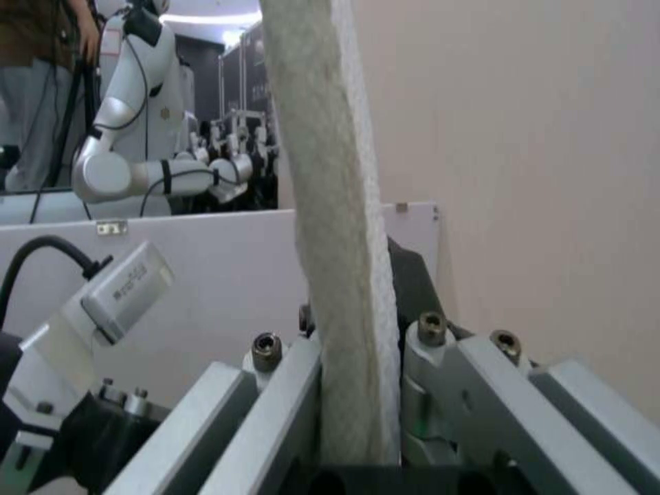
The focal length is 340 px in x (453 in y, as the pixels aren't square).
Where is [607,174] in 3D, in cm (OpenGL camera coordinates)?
(57.1, 11.3, -68.9)

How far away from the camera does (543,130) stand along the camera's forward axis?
0.779 metres

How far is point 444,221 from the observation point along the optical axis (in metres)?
1.027

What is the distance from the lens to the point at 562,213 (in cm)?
76.2

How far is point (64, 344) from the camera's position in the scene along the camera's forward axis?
0.151 m

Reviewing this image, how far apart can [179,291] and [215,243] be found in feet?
0.304

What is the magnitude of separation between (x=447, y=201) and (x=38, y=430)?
1.008 metres

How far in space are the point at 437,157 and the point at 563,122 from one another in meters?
0.342

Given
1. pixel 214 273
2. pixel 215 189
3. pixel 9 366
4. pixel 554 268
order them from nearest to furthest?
pixel 9 366 < pixel 214 273 < pixel 554 268 < pixel 215 189

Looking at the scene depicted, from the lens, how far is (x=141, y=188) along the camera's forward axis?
91.4 cm

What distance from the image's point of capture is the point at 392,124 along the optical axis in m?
1.168

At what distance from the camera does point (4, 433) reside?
0.421ft

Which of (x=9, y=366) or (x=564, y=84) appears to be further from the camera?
(x=564, y=84)

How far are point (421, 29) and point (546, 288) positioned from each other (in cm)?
66.9

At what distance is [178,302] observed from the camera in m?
0.622

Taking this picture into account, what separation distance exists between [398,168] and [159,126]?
2.640 feet

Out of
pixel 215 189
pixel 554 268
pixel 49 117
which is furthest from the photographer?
pixel 49 117

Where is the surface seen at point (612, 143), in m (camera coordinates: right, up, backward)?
(0.573, 0.159, -0.678)

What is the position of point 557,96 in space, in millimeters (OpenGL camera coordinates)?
(509, 256, -750)

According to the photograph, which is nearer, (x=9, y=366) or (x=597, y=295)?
(x=9, y=366)

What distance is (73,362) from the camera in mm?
151

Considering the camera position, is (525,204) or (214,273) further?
(525,204)

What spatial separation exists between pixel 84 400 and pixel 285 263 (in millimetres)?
592
